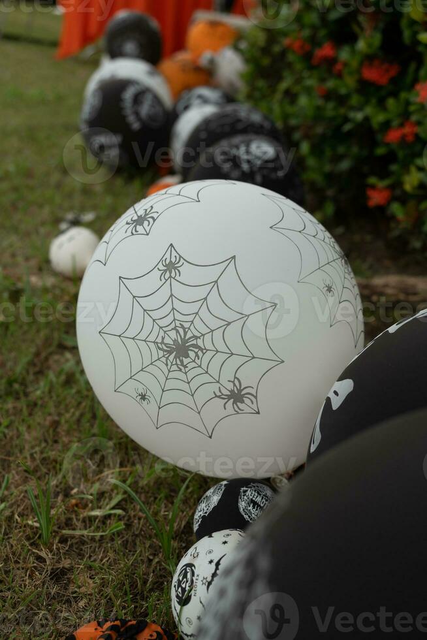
Let me know the depth of the black balloon located at (251, 164). Use m.

~2.6 m.

